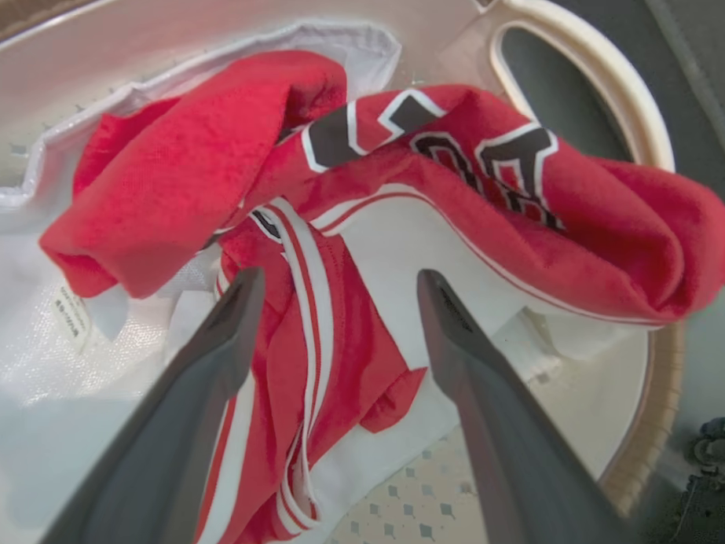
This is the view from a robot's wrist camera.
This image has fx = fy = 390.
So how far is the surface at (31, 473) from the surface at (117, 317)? 7.9cm
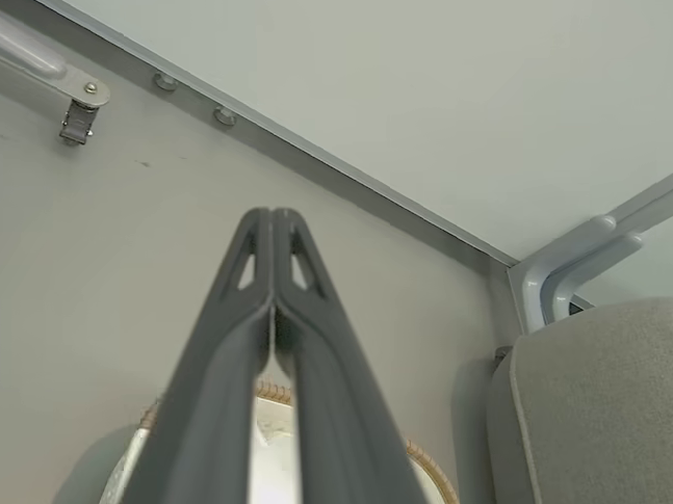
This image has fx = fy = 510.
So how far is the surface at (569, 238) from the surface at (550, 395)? 33.8cm
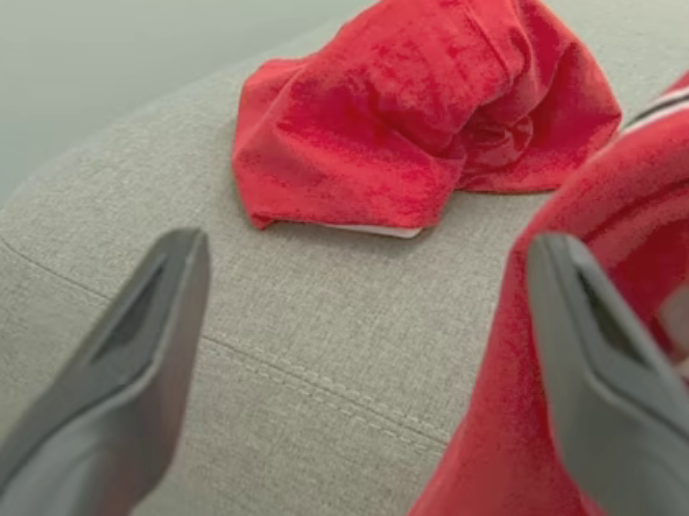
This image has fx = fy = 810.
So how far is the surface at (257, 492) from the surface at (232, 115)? 24.0cm
